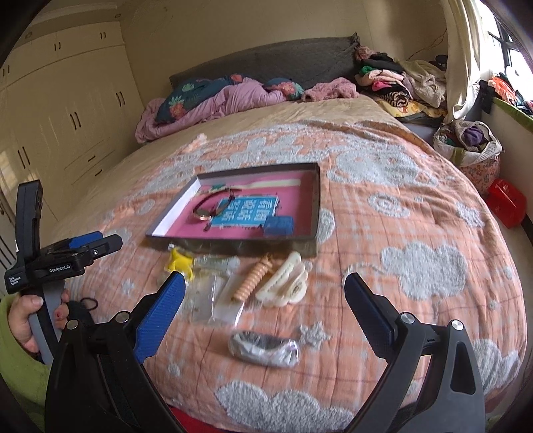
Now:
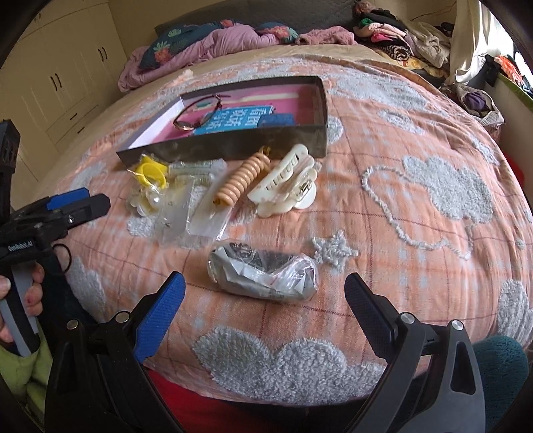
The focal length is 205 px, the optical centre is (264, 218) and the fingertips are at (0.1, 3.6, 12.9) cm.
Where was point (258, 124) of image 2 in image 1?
[264, 225]
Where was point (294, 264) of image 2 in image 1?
[284, 346]
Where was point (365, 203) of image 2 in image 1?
[342, 299]
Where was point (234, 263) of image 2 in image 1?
[245, 345]
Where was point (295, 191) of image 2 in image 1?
[289, 292]
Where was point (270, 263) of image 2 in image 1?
[269, 345]
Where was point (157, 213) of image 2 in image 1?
[186, 295]
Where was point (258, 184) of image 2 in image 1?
[262, 287]
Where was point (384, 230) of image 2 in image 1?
[352, 320]
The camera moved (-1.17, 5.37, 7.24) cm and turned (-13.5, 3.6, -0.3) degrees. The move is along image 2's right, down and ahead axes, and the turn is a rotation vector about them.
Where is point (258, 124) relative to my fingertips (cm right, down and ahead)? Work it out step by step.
Match in image 1: (264, 225)
Lens distortion: too large to triangulate
Estimated depth ≈ 22.3 cm
Right of the camera ≈ -0.7 cm
Down from the camera ≈ -11.1 cm
Offset = (right, down, depth) - fingertips = (-0.7, -11.1, 22.3) - (0.1, 3.6, 12.9) = (-0.8, -14.7, 9.4) cm
Between the fingers? no
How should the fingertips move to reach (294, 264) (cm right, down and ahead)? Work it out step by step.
Match in image 1: (284, 346)
Lens distortion: too large to triangulate
Estimated depth ≈ 12.6 cm
Right of the camera = (x - centre x) · depth / focal length = (294 - 264) · 12.6 / 205 = 1.8 cm
Down from the camera = (y - centre y) · depth / focal length = (264 - 218) · 12.6 / 205 = 2.8 cm
Offset = (right, down, depth) - fingertips = (1.8, 2.8, 12.6) - (0.1, 3.6, 12.9) = (1.7, -0.8, -0.3) cm
Between the fingers? yes
